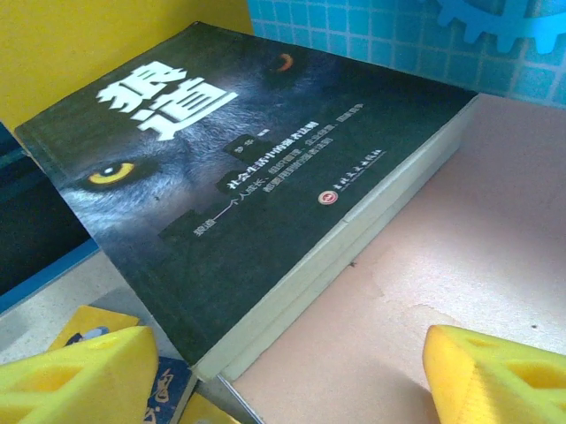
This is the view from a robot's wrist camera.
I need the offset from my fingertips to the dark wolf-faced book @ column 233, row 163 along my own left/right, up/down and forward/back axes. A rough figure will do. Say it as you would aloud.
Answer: Left by two centimetres, then up by three centimetres, then forward by seven centimetres.
